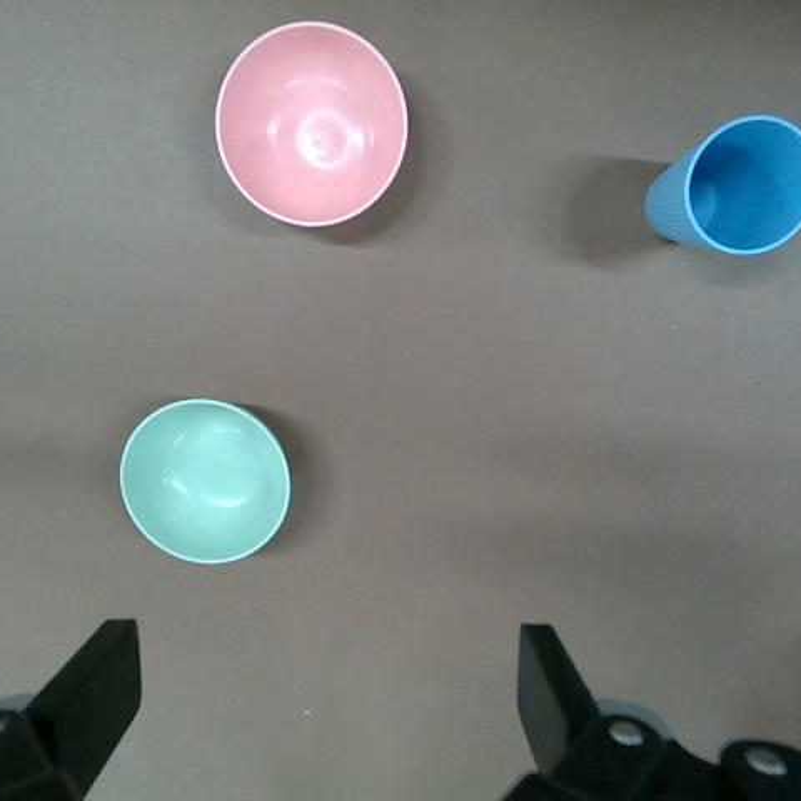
Check whether the width of the pale green bowl is under 7 cm. -> no
